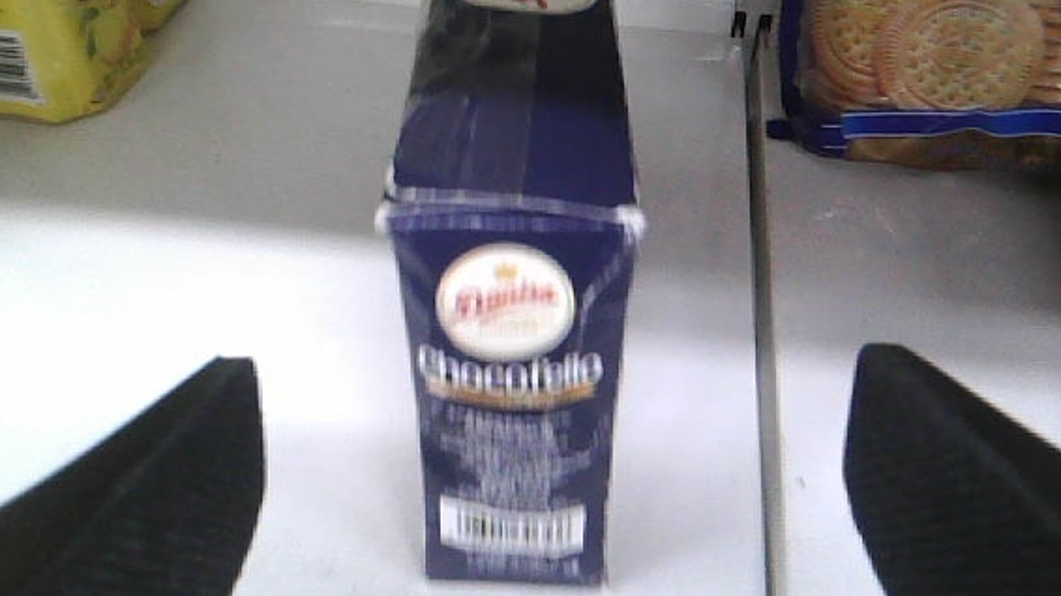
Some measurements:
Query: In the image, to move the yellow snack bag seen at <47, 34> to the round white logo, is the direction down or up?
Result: down
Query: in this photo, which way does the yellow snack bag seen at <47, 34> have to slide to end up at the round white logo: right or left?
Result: right
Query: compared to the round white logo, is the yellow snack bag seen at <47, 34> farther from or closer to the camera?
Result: farther
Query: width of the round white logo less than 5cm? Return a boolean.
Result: true
